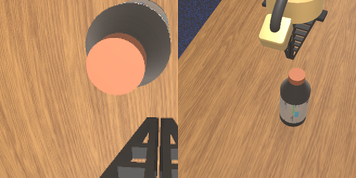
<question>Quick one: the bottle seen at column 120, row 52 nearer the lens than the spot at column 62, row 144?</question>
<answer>yes</answer>
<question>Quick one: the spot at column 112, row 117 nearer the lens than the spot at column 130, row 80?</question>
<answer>no</answer>
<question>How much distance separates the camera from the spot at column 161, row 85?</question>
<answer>25.9cm</answer>
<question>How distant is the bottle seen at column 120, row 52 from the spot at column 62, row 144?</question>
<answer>24.5cm</answer>
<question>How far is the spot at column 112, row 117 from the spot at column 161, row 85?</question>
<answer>7.4cm</answer>
